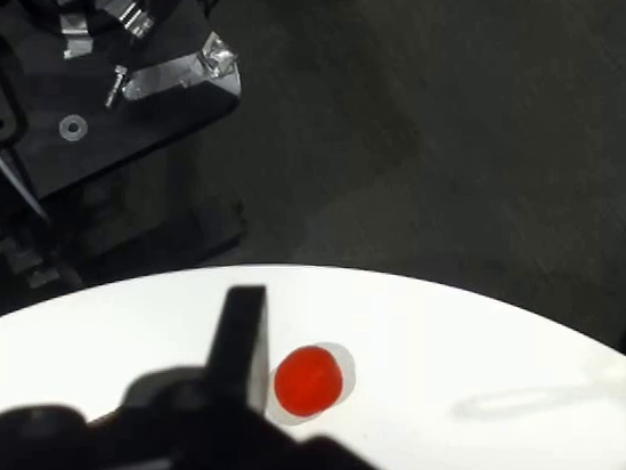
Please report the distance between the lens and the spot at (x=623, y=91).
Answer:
1.42 metres
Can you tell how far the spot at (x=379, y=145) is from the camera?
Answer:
1.39 metres
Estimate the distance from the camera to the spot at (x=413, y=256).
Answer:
1.35 metres
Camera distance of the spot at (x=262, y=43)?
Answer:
1.42 metres
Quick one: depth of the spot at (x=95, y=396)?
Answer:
0.57 metres
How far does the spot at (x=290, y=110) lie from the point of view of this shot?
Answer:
1.40 metres
